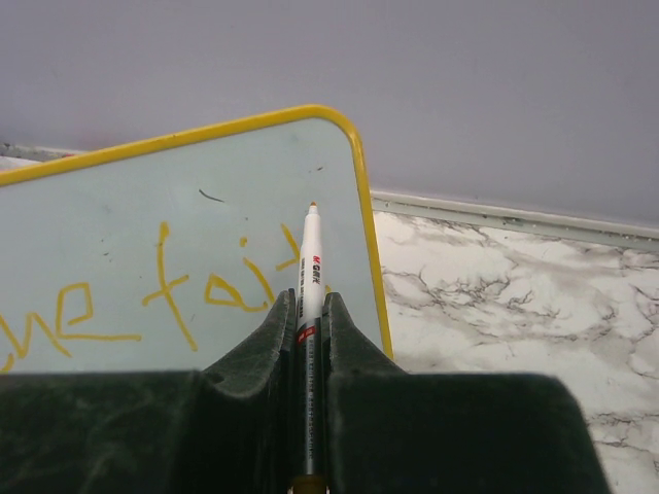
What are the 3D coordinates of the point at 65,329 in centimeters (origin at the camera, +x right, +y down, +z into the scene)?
(-15.0, 4.5, 22.4)

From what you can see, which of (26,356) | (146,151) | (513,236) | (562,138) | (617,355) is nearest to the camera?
(146,151)

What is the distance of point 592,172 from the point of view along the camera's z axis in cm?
44.3

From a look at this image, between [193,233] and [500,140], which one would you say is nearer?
[193,233]

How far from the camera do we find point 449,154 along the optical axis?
477 mm

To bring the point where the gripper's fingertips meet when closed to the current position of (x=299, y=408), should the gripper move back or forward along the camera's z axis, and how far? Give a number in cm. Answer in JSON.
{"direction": "back", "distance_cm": 5.5}

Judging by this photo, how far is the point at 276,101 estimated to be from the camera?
48.1 centimetres

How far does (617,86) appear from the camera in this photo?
0.37m

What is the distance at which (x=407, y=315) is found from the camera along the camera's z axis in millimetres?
420

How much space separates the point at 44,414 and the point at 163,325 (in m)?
0.21

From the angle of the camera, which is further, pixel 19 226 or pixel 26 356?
pixel 26 356

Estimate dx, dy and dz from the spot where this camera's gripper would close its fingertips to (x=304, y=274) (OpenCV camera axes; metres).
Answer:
(-0.005, -0.010, 0.004)

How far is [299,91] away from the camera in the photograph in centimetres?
46.2

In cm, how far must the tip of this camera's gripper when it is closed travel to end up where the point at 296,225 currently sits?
7.4

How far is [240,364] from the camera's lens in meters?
0.08

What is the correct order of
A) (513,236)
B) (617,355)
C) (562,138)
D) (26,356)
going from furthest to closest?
1. (513,236)
2. (562,138)
3. (617,355)
4. (26,356)

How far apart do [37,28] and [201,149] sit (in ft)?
1.55

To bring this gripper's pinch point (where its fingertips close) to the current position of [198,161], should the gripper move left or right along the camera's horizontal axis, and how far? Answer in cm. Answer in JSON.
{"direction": "left", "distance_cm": 5.9}

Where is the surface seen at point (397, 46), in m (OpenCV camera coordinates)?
(0.064, -0.198, 0.391)

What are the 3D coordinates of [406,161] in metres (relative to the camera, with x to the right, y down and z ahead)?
(0.091, -0.111, 0.501)

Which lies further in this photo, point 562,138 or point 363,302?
point 562,138

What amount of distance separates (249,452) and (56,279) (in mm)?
204

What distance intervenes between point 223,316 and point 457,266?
0.984 feet

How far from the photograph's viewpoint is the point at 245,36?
424mm

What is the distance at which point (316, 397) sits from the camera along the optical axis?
3.69 inches

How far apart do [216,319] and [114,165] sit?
0.10 metres

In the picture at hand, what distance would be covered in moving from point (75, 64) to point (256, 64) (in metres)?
0.26
